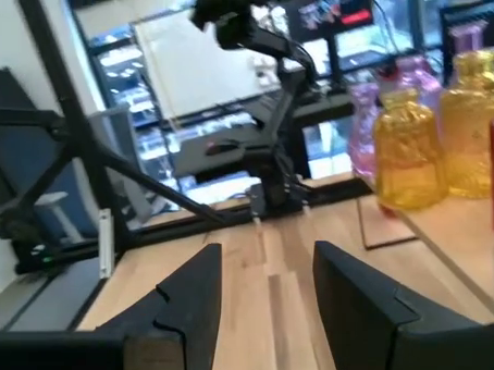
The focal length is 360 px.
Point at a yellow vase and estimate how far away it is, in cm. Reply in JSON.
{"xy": [410, 181], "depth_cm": 32.2}
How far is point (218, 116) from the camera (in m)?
3.412
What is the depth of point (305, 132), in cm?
114.6
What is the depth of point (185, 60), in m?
3.241
